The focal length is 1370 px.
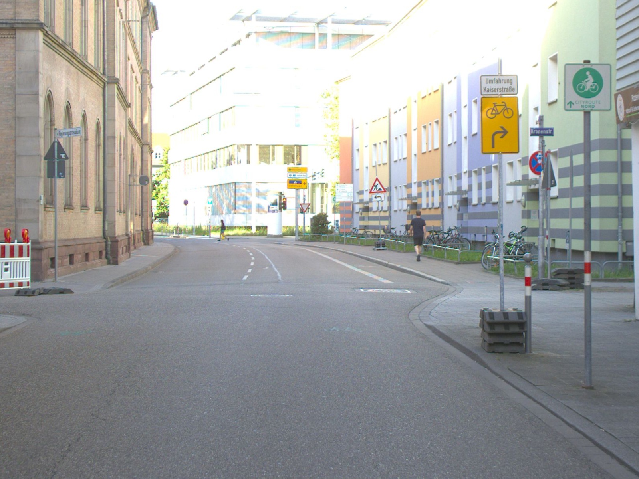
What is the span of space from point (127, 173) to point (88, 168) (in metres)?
6.42

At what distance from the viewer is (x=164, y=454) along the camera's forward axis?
9485 millimetres

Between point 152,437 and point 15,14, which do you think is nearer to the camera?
point 152,437

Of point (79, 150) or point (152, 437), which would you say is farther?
point (79, 150)

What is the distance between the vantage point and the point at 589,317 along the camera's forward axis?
21.5 metres

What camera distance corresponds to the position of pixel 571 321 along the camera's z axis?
20.8 meters

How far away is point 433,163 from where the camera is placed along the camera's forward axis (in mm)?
69156

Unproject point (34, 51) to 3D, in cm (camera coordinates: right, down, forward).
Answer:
(-661, -432, 3162)

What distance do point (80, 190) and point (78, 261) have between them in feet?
8.61

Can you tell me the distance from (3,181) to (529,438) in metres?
23.4

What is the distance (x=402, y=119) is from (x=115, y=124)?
37.1 m

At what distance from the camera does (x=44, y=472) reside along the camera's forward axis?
29.5 feet

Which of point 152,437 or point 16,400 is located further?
point 16,400

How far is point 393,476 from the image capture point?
8.89m

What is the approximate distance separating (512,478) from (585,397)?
3.76m

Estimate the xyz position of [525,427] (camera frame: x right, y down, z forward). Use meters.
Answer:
(1.63, 1.48, 10.84)

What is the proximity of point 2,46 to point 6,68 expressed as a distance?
1.70 feet

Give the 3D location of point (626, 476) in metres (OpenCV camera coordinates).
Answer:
(1.98, 1.52, 8.82)

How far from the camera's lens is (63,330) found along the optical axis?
1990 cm

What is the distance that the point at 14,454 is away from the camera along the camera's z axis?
974 cm

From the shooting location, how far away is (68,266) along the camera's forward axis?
34119mm

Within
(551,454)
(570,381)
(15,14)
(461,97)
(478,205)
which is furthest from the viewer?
(461,97)

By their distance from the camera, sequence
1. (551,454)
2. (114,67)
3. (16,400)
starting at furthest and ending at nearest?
(114,67) → (16,400) → (551,454)
